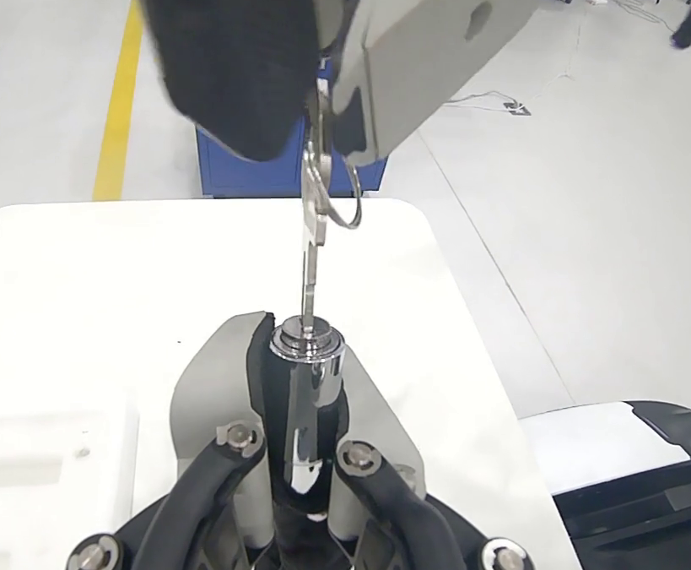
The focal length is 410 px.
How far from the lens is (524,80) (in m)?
2.627

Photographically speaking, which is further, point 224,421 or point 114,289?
point 114,289

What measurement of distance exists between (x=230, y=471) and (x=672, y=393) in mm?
1611

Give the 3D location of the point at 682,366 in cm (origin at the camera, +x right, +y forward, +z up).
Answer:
(110.0, 135.2, -26.3)

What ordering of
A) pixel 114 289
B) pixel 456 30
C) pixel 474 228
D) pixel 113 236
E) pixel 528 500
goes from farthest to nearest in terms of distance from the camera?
pixel 474 228
pixel 113 236
pixel 114 289
pixel 528 500
pixel 456 30

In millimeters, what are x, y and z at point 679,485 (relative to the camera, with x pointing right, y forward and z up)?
(616, 718, -362)

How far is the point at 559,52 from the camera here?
9.980 feet

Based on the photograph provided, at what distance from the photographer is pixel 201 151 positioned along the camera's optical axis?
4.117ft

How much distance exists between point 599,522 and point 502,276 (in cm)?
93.4

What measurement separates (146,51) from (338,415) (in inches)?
101.04

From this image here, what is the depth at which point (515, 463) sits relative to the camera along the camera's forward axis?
38.0 centimetres

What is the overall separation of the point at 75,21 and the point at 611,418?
301.9 cm

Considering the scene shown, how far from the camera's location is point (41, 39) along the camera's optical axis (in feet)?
6.741

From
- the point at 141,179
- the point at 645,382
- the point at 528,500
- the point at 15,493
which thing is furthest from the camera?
the point at 141,179

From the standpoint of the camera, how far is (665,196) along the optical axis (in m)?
2.036

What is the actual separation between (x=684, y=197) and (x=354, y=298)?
227.0 centimetres

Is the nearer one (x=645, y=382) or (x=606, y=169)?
(x=645, y=382)

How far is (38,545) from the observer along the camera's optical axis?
232 mm

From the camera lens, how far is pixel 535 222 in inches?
68.18

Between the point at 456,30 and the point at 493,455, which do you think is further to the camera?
the point at 493,455

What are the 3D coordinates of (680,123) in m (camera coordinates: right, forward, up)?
(1.958, 2.597, 0.940)

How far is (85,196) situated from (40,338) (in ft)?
3.940

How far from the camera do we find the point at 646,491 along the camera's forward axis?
689 mm
